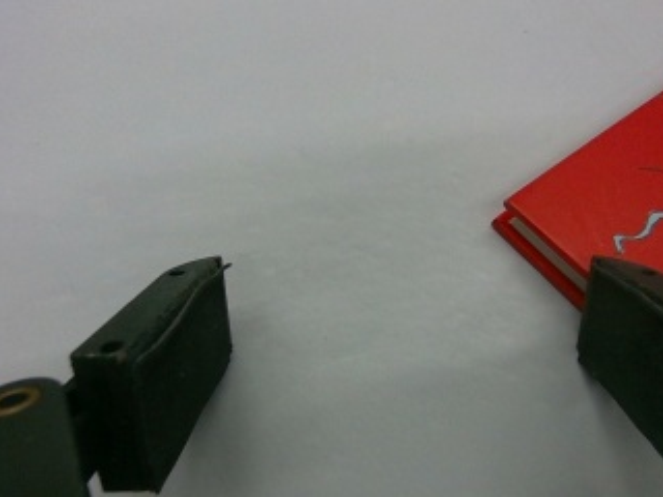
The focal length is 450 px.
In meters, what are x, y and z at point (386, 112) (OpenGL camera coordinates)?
(0.017, 0.041, -0.136)

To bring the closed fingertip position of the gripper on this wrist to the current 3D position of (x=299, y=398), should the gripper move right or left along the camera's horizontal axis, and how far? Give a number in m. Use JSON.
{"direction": "left", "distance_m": 0.026}

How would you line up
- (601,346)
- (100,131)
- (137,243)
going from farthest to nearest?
(100,131) > (137,243) > (601,346)

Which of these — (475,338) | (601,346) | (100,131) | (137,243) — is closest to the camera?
(601,346)

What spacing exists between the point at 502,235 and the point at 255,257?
63mm

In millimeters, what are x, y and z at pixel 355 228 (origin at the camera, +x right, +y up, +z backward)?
(6, 5, -117)

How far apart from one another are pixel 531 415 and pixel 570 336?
0.82 inches

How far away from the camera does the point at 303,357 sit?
0.10 meters

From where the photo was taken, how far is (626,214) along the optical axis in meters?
0.10

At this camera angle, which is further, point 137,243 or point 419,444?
point 137,243

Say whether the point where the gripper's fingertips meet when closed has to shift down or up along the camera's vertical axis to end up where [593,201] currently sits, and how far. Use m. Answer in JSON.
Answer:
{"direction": "up", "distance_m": 0.019}

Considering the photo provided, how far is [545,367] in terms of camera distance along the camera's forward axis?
95 millimetres

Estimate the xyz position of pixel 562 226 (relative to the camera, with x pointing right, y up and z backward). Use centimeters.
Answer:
(5.3, 0.5, -10.0)

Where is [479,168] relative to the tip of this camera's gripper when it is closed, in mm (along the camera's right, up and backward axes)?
(22, 30, -11)

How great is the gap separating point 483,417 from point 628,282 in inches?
1.59

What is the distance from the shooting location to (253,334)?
10.5 cm

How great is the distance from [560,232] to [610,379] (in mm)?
36

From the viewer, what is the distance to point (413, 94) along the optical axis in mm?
139

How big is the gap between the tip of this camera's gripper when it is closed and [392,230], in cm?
1.3

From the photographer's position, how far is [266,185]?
12.6 centimetres

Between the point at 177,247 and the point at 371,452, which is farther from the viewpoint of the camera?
the point at 177,247

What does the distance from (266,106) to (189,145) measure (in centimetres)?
2.6

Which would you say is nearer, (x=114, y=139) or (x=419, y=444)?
(x=419, y=444)

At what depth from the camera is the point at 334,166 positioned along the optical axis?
12.8 cm

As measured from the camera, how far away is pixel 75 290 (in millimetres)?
115

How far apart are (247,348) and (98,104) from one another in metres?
0.10

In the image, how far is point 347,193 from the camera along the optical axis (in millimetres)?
123
